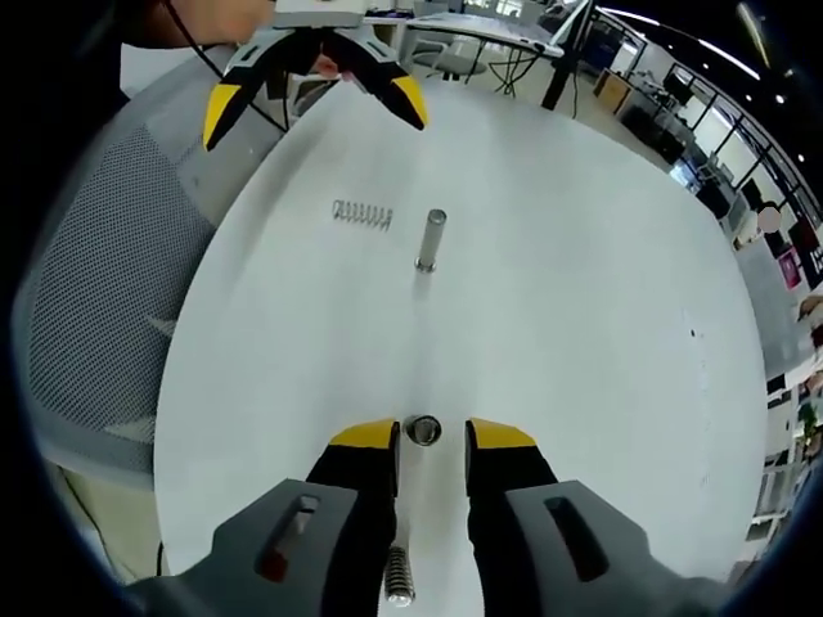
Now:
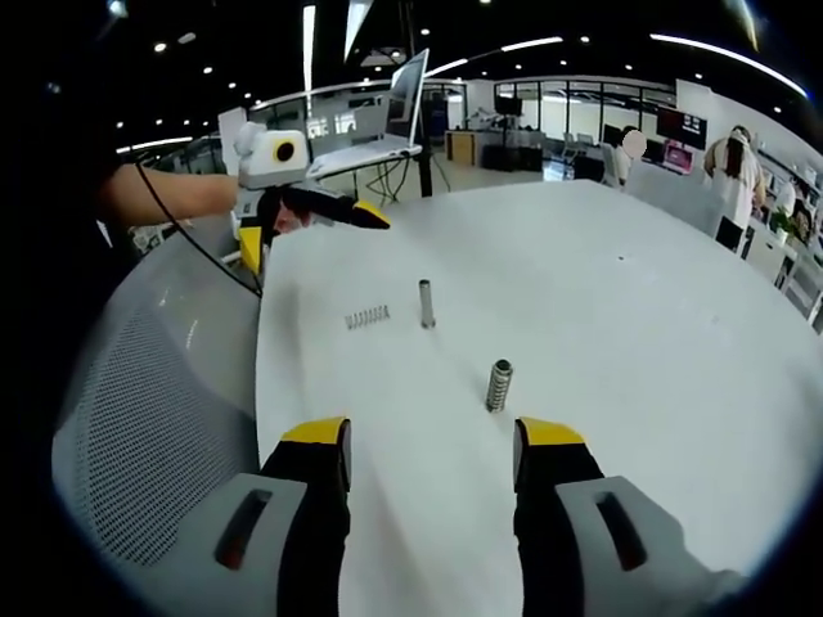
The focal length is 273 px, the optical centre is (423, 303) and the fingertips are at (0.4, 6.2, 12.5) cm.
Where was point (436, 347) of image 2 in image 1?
[416, 299]
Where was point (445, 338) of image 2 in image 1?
[432, 294]
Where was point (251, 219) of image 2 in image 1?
[244, 69]
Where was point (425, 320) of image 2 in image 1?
[422, 259]
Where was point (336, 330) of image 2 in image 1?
[319, 212]
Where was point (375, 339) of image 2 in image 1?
[356, 245]
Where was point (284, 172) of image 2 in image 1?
[324, 14]
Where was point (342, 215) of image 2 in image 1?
[376, 86]
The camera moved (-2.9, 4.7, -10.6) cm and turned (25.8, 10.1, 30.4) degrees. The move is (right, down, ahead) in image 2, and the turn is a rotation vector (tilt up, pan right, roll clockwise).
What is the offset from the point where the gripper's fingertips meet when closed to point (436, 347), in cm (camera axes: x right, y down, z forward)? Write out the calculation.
Match in image 1: (416, 299)
Lens distortion: small
Corrected for the turn = (416, 299) rotated by (-25.8, -10.1, -30.4) degrees = (399, 444)
Disparity in y = 444 - 347 = 97 px
Pixels from centre = 444 - 303 = 141 px
Depth = (focal length · move down - pixels from centre · move ahead) / disparity = (273 · 4.7 - 141 · (-10.6)) / 97 = (1283.1 - (-1494.6)) / 97 = 2777.7 / 97 = 28.6 cm
Right of the camera = (x - centre x) · depth / focal length = (436 - 423) · 28.6 / 273 = 1.4 cm
Down from the camera = (y - centre y) · depth / focal length = (347 - 303) · 28.6 / 273 = 4.6 cm
From the fingertips = (right, down, depth) - fingertips = (1.4, 4.6, 28.6) - (0.4, 6.2, 12.5) = (1.0, -1.6, 16.1) cm
Between the fingers? no
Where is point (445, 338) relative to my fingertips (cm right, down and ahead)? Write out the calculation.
Match in image 1: (432, 294)
Lens distortion: small
Corrected for the turn = (432, 294) rotated by (-25.8, -10.1, -30.4) degrees = (412, 428)
Disparity in y = 428 - 338 = 90 px
Pixels from centre = 428 - 303 = 125 px
Depth = (focal length · move down - pixels from centre · move ahead) / disparity = (273 · 4.7 - 125 · (-10.6)) / 90 = (1283.1 - (-1325)) / 90 = 2608.1 / 90 = 29.0 cm
Right of the camera = (x - centre x) · depth / focal length = (445 - 423) · 29.0 / 273 = 2.3 cm
Down from the camera = (y - centre y) · depth / focal length = (338 - 303) · 29.0 / 273 = 3.7 cm
From the fingertips = (right, down, depth) - fingertips = (2.3, 3.7, 29.0) - (0.4, 6.2, 12.5) = (1.9, -2.5, 16.5) cm
Between the fingers? no
